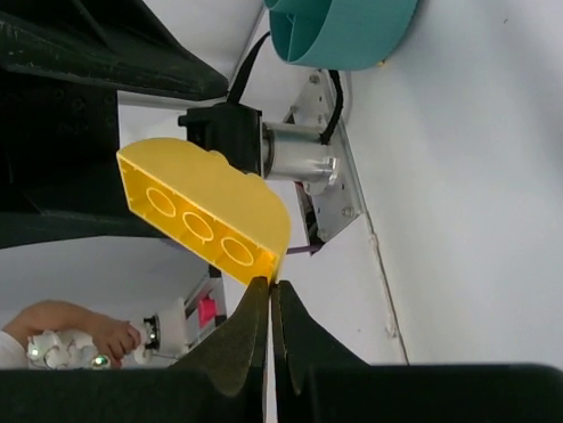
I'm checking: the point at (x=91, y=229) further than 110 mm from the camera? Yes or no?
yes
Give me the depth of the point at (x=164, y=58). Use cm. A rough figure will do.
roughly 15 cm
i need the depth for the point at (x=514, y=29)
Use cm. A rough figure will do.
roughly 31 cm
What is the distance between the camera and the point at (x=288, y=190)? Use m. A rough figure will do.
roughly 0.63 m
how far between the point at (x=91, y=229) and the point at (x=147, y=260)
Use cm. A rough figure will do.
roughly 148 cm
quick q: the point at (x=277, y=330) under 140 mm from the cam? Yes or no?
yes
